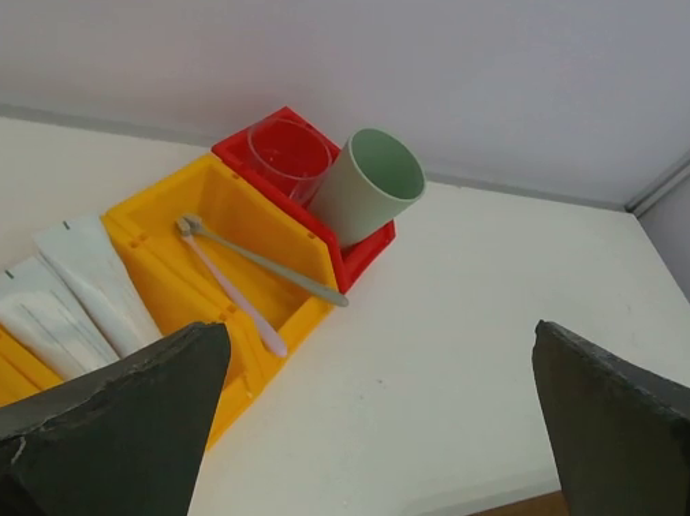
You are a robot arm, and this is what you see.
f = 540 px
The white toothpaste tubes at (x=67, y=292) are how far from the camera? Roughly is fine. Answer in a sentence. I'd estimate 15 inches.
Give an estimate of the distance between the red bin at (x=245, y=148) and the surface at (x=196, y=75). Roughly is fine. Answer in a sentence. My estimate is 5 inches.
What's the camera's distance to the red bin at (x=245, y=148)? Roughly is fine. Answer in a sentence. The red bin at (x=245, y=148) sits about 20 inches away.
What is the depth value of the surface at (x=644, y=324)? Roughly is fine. Tell me briefly. Maybe 30 inches.
How far is the surface at (x=23, y=235) to the white toothpaste tubes at (x=67, y=292)? Roughly is fine. Answer in a sentence. I'd say 5 inches.
How far back from the lens is the surface at (x=254, y=471)? Roughly is fine. Tell me briefly. Somewhere near 17 inches.
which one is more distant the surface at (x=492, y=260) or the surface at (x=59, y=493)
Answer in a sentence. It's the surface at (x=492, y=260).
Need to know the nearer one: the surface at (x=23, y=235) or the surface at (x=457, y=78). Answer in a sentence. The surface at (x=23, y=235) is the nearer one.
